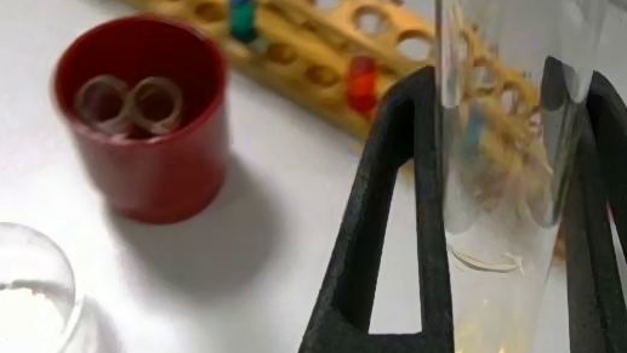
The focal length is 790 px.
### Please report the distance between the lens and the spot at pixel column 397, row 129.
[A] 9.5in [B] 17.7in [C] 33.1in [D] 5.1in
D

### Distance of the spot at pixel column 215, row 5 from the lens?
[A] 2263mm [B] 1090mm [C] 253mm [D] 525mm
D

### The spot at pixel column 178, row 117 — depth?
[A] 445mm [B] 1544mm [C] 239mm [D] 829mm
A

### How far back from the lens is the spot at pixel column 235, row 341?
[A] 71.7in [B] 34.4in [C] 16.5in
C

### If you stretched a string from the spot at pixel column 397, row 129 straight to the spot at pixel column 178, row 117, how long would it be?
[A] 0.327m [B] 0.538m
A

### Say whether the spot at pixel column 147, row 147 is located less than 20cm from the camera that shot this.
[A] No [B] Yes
A

